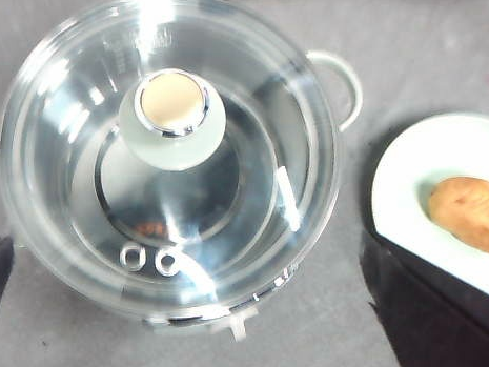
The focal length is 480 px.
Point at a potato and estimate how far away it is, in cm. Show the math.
Position in the image: (475, 215)
Endpoints: (465, 244), (487, 181)
Size in the image = √((487 - 465)² + (244 - 181)²) = 67 px
True size ≈ 6.2 cm
Depth = focal length · true size / size in the image = 480 · 6.2 / 67 = 44.4 cm
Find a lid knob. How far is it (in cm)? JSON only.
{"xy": [170, 117], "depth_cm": 28.9}
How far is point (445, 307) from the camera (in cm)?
8.9
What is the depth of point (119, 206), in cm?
42.6
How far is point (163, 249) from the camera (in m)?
0.402
